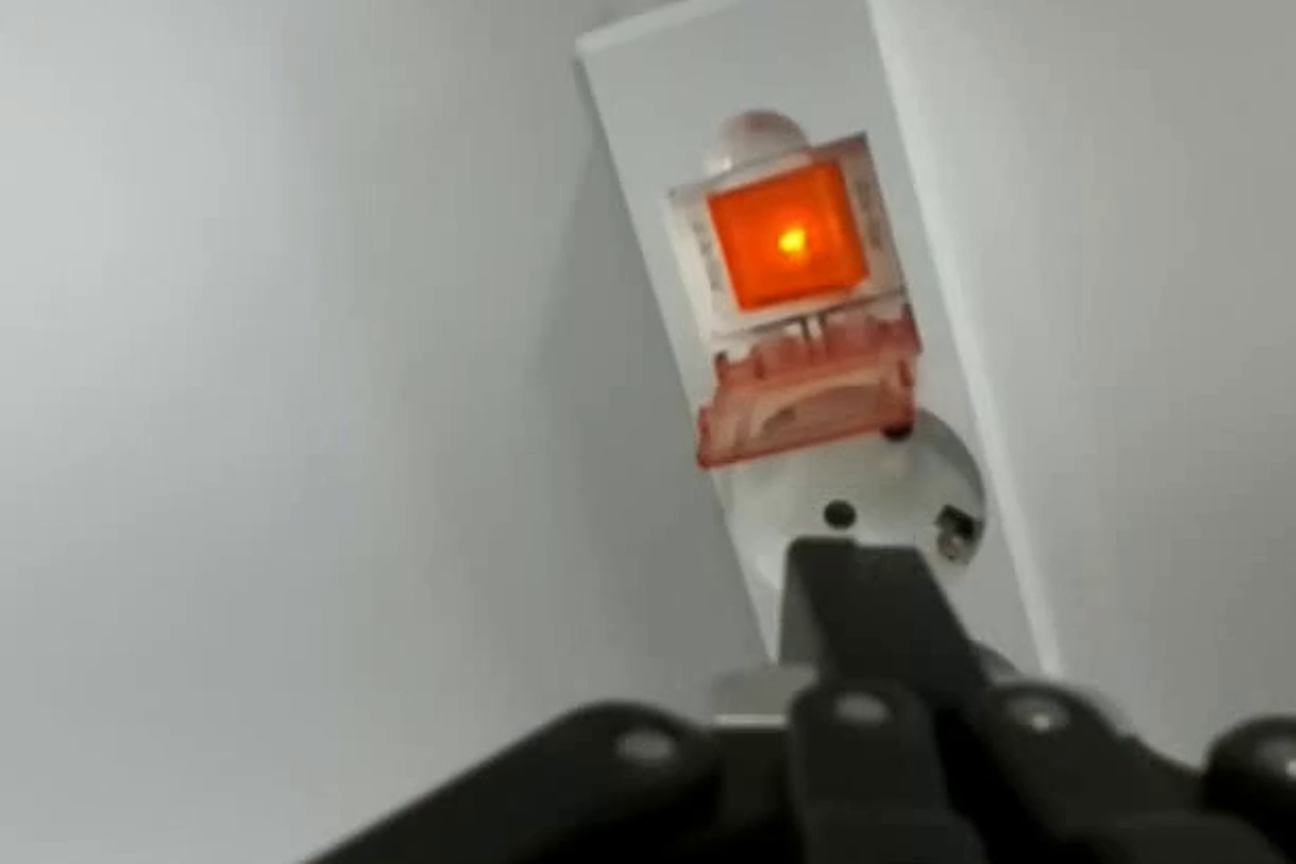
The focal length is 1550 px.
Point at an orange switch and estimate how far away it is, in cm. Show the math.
Pixel: (787, 220)
Edges: (723, 261), (854, 221)
Size in the image = sqrt((854 - 723)**2 + (261 - 221)**2) = 137 px
Real size ~ 2.1 cm
Distance = focal length * real size / size in the image = 1550 * 2.1 / 137 = 23.8 cm
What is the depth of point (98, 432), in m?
0.328
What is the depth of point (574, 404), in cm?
30.0
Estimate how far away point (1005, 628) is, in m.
0.250
